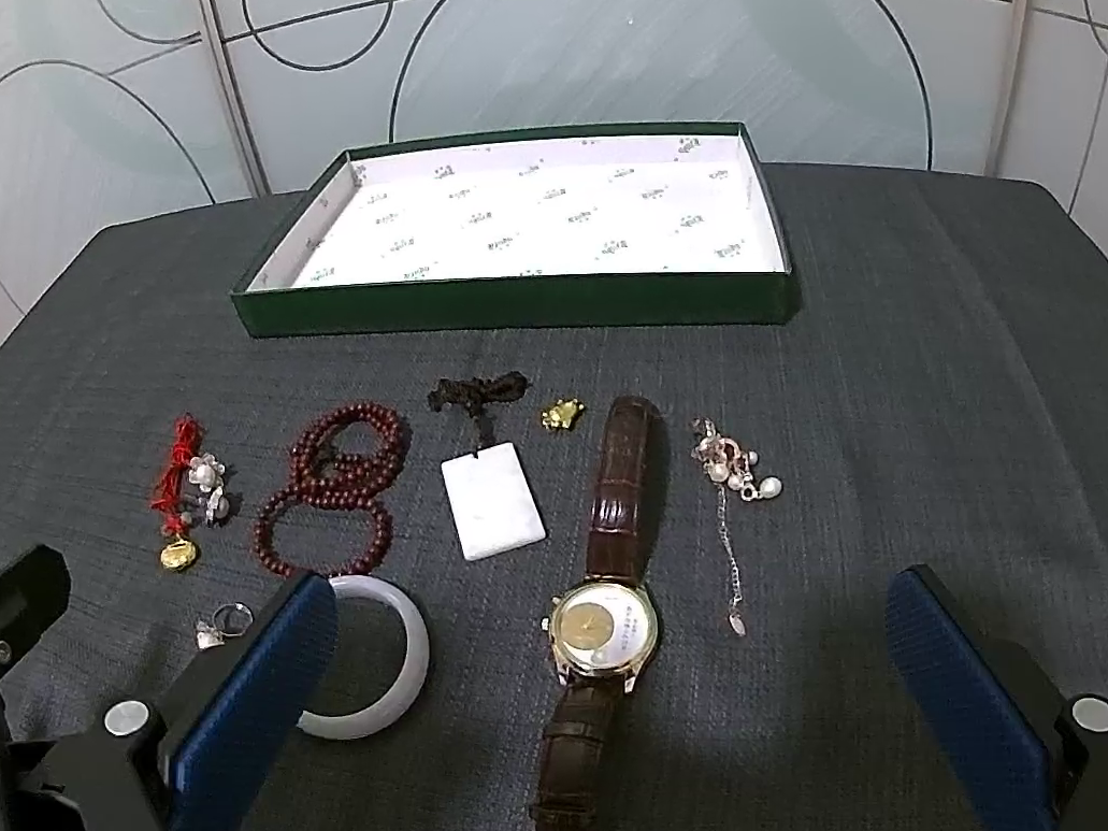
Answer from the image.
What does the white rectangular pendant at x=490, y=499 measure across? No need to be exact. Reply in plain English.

4 centimetres, roughly.

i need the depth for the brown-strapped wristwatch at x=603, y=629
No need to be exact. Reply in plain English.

It's roughly 23 centimetres from the lens.

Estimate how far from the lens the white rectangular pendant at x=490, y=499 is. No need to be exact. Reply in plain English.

Close to 28 centimetres.

